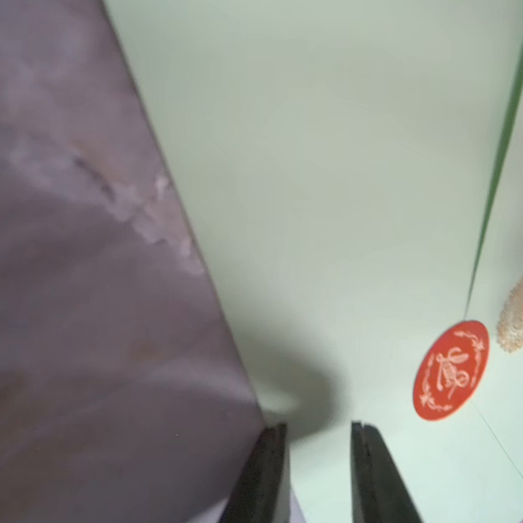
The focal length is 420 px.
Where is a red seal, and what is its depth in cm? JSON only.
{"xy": [451, 367], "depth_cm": 12.4}
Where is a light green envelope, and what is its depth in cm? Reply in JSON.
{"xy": [322, 10], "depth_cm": 7.1}
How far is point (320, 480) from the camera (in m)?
0.107
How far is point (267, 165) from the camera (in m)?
0.074
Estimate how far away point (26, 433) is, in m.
0.066
